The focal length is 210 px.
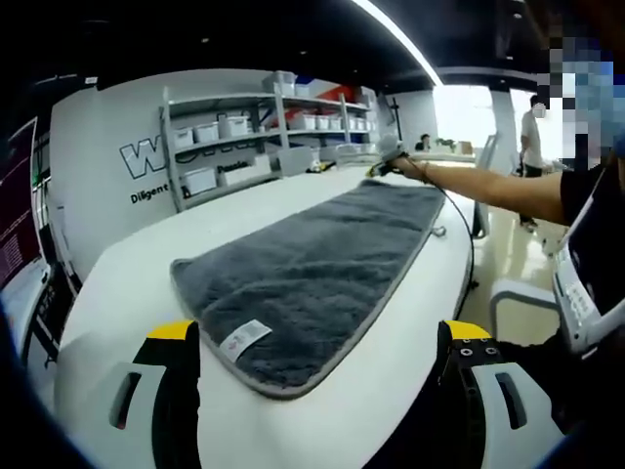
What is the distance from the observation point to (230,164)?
2.702 m

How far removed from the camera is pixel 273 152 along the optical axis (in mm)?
3103

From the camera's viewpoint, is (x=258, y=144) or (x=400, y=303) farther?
(x=258, y=144)

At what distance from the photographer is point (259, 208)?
686 millimetres

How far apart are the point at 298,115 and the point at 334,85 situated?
6.677ft

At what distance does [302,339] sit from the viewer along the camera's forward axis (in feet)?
0.570

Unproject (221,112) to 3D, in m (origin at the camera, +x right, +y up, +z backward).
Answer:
(-1.376, 1.742, -2.382)

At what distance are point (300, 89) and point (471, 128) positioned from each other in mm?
4591

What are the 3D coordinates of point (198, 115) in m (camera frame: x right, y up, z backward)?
(-1.612, 1.613, -2.153)

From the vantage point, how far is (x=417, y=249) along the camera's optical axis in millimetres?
290

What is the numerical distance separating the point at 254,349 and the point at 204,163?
2879mm

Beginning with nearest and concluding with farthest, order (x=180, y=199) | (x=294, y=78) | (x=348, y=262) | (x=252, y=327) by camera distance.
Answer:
(x=252, y=327), (x=348, y=262), (x=180, y=199), (x=294, y=78)

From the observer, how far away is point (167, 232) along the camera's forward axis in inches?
24.91

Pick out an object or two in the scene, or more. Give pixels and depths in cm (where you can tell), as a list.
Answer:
- grey terry towel [312,254]: 32.7 cm
- white table [127,293]

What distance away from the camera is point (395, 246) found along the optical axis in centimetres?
30.8

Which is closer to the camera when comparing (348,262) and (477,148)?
(348,262)

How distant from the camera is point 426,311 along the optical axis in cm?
18.2

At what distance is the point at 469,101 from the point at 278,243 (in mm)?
6324
